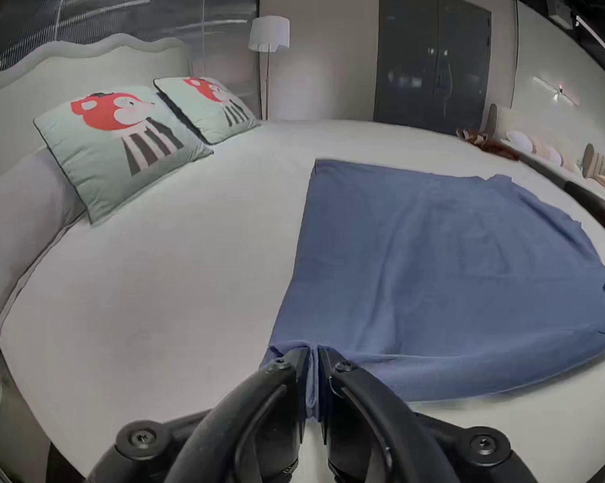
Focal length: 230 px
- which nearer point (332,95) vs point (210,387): Point (210,387)
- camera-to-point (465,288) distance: 19 centimetres
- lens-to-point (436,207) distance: 31 centimetres
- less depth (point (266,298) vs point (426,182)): Point (266,298)
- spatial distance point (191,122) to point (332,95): 216 centimetres
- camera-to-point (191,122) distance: 73 centimetres
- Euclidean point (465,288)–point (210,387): 25 centimetres
